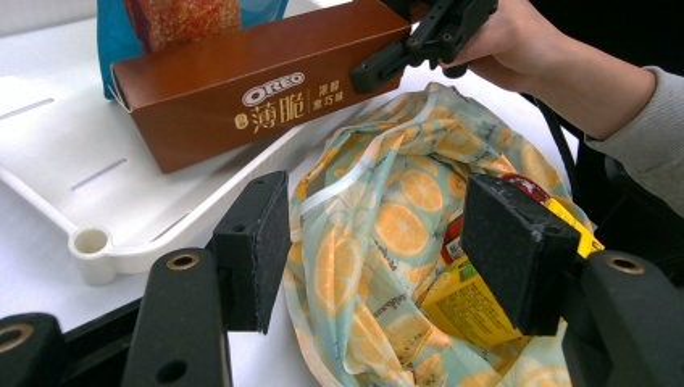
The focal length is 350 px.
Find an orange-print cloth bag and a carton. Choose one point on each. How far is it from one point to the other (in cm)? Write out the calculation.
Orange-print cloth bag: pixel (376, 203), depth ≈ 20.7 cm
Carton: pixel (216, 92), depth ≈ 20.1 cm
Offset across the image ≈ 11.2 cm
Depth offset = 20.7 − 20.1 = 0.6 cm
Total distance = √(offset across the image² + depth offset²) = √(11.2² + 0.6²) = 11.2 cm
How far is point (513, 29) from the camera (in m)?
0.269
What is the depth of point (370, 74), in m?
0.242
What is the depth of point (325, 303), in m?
0.167
